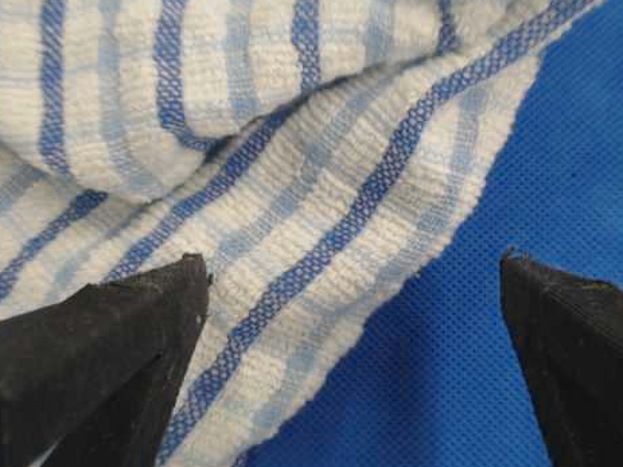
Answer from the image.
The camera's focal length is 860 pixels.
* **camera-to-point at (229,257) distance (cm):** 16.4
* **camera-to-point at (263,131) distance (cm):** 16.7
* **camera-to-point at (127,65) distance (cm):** 15.6
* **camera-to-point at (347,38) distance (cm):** 15.2
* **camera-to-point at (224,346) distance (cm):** 16.5
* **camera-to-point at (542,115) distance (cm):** 19.5
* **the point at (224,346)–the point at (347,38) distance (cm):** 6.2
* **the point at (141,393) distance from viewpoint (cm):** 14.0
